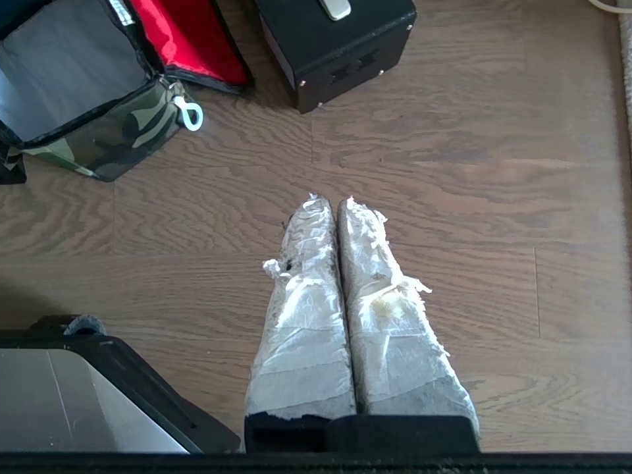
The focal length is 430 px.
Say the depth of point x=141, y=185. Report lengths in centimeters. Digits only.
63.6

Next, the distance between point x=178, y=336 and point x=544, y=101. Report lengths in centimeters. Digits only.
63.9

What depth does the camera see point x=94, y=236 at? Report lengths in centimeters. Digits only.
62.8

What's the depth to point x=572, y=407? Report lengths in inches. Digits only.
24.1

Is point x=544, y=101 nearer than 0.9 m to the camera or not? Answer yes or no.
Yes

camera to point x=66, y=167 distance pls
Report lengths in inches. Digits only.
23.3

